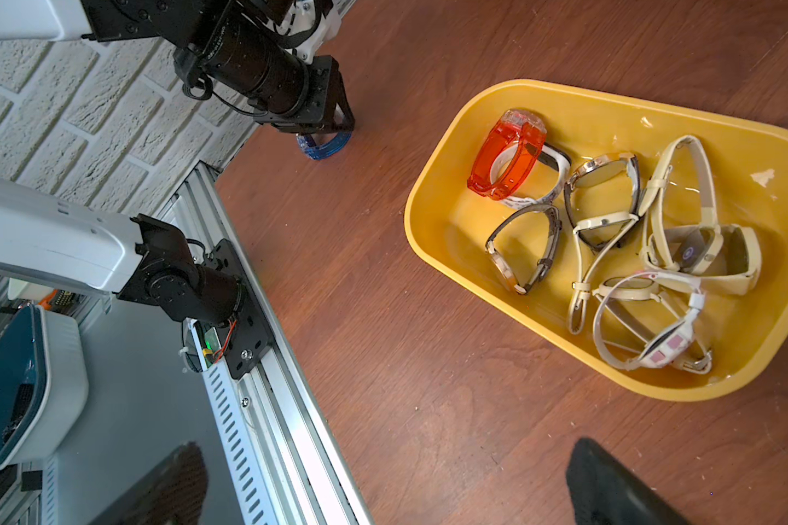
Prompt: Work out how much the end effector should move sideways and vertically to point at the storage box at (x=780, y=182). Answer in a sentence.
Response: For a straight-on approach to the storage box at (x=780, y=182), shift the end effector 23.2 centimetres to the right and 2.5 centimetres up.

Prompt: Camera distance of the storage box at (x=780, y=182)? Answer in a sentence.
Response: From the viewpoint of this photo, the storage box at (x=780, y=182) is 22.1 centimetres away.

